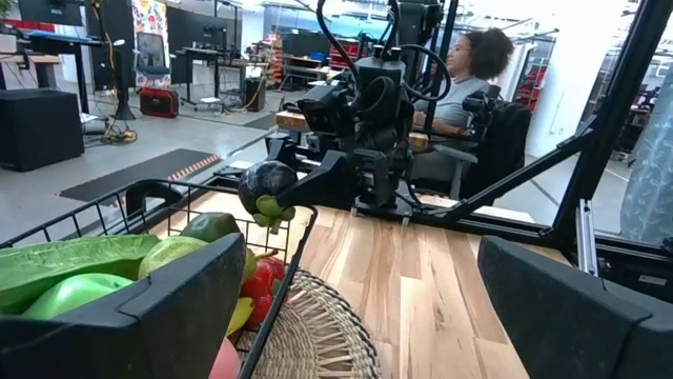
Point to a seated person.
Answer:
(470, 78)

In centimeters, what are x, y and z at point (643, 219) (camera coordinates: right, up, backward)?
(201.0, -18.0, -222.4)

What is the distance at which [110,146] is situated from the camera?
3.30 metres

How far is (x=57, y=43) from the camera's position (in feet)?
10.81

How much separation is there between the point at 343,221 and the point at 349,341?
0.31m

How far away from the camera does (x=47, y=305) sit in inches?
8.55

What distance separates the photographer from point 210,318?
0.269 feet

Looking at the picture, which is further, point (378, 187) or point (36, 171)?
point (36, 171)

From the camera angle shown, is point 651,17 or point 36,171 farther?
point 36,171

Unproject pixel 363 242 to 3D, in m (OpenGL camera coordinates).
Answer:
(0.043, -0.088, -0.598)

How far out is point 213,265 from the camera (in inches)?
3.24

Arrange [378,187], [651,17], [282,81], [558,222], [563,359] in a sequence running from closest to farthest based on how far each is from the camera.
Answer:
1. [563,359]
2. [378,187]
3. [651,17]
4. [558,222]
5. [282,81]

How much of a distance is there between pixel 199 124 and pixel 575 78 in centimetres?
465.0

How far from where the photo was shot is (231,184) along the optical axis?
746mm

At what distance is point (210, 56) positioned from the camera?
5050mm

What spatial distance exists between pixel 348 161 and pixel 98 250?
260 millimetres

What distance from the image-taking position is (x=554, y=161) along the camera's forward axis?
0.62m

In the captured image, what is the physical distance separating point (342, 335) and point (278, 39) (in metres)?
5.33
